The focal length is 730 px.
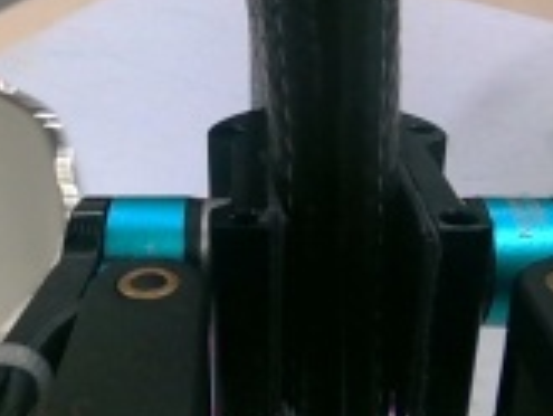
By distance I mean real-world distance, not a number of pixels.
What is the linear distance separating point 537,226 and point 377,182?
0.065 feet

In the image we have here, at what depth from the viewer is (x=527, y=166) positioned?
362 mm

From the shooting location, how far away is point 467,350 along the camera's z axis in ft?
0.283

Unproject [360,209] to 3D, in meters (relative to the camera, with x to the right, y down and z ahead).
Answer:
(0.010, 0.000, 0.086)

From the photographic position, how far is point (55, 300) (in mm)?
78

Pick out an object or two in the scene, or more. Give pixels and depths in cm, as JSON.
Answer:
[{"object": "black wallet", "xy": [326, 98], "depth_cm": 8.3}]

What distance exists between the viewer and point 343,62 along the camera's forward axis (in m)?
0.082

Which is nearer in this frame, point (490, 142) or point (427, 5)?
point (490, 142)

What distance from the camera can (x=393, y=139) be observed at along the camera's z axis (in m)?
0.088

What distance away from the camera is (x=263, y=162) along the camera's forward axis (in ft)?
0.301

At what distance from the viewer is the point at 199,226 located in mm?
88

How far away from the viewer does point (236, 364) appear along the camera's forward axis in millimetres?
87

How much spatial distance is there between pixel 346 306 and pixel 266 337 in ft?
0.033

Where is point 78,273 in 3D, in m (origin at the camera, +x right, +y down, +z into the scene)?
(-0.022, 0.007, 0.083)

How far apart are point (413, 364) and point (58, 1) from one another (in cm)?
49.7

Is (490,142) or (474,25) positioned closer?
(490,142)

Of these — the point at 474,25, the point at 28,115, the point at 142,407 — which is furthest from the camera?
the point at 474,25

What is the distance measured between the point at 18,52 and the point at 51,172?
24.9 cm
